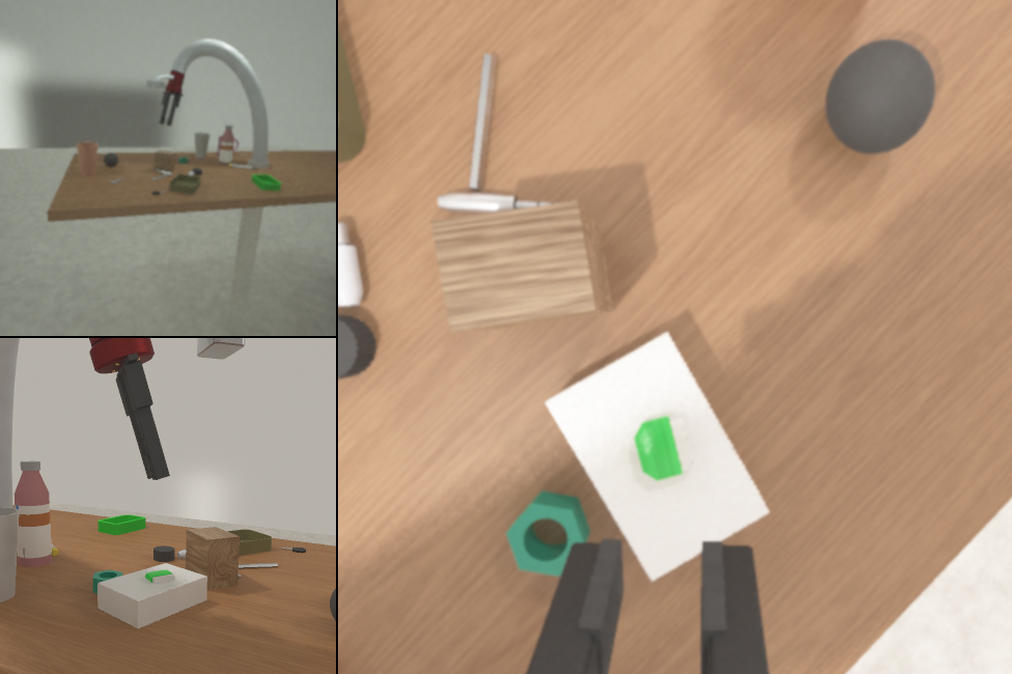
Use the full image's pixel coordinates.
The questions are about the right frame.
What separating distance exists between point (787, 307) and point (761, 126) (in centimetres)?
11.0

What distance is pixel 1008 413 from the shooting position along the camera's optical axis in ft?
0.992

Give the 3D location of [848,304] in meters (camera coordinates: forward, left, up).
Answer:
(0.299, -0.107, 0.020)

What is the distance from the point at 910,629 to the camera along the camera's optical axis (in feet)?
4.046

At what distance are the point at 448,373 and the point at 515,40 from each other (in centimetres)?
19.7

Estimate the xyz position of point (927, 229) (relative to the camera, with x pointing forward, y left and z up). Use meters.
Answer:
(0.298, -0.156, 0.066)

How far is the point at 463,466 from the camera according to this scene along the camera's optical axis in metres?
0.300

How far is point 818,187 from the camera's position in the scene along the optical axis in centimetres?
29.6

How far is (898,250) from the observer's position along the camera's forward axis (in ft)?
0.977

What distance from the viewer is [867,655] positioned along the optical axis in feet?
4.050

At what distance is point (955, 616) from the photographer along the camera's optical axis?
1233 mm

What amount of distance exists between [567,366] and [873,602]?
9.50 inches

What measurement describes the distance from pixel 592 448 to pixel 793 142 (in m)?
0.213

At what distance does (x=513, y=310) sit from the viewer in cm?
22.6

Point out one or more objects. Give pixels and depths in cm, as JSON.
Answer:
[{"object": "nut", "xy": [543, 551], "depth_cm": 29.2}, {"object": "plug", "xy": [663, 448], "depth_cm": 25.9}, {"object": "box", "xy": [616, 470], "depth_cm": 26.8}, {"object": "ball", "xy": [879, 97], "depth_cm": 24.2}]
